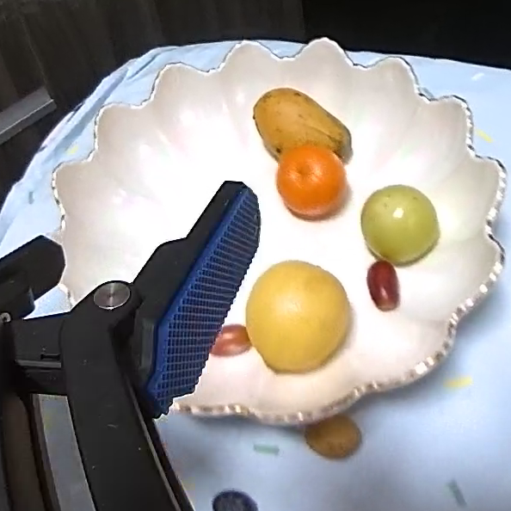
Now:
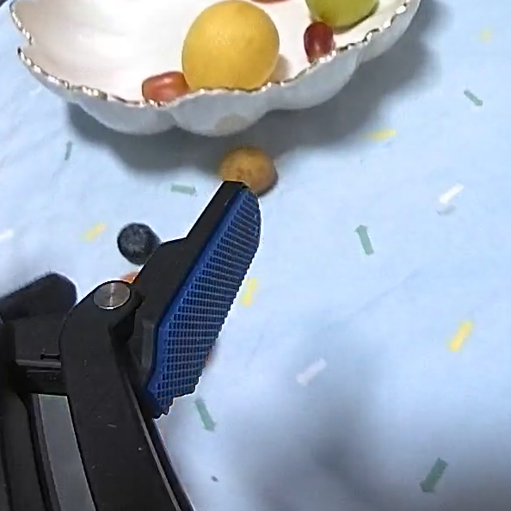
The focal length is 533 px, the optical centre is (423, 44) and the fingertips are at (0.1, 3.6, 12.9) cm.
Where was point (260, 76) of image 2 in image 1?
[333, 347]
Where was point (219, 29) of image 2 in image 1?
[290, 306]
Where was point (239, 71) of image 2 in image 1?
[314, 351]
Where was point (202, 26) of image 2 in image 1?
[269, 296]
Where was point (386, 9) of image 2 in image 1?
[454, 250]
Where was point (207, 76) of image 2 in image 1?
[281, 356]
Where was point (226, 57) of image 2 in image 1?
[301, 338]
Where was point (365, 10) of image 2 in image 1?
[427, 245]
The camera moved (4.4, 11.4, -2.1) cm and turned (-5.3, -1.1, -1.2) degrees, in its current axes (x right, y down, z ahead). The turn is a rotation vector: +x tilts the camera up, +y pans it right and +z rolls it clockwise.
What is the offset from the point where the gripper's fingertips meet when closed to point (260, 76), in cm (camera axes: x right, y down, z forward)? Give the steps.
Match in image 1: (333, 347)
Lens distortion: too large to triangulate
Estimated depth ≈ 27.8 cm
Right of the camera ≈ -8.8 cm
Down from the camera ≈ 1.7 cm
From the fingertips = (right, down, depth) − fingertips = (-8.8, 1.7, 27.8) − (0.1, 3.6, 12.9) = (-8.9, -1.9, 14.9) cm
Between the fingers? no
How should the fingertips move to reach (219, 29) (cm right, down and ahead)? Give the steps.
Match in image 1: (290, 306)
Lens distortion: too large to triangulate
Estimated depth ≈ 26.9 cm
Right of the camera ≈ -10.8 cm
Down from the camera ≈ -0.8 cm
From the fingertips = (right, down, depth) − fingertips = (-10.8, -0.8, 26.9) − (0.1, 3.6, 12.9) = (-10.9, -4.4, 14.0) cm
Between the fingers? no
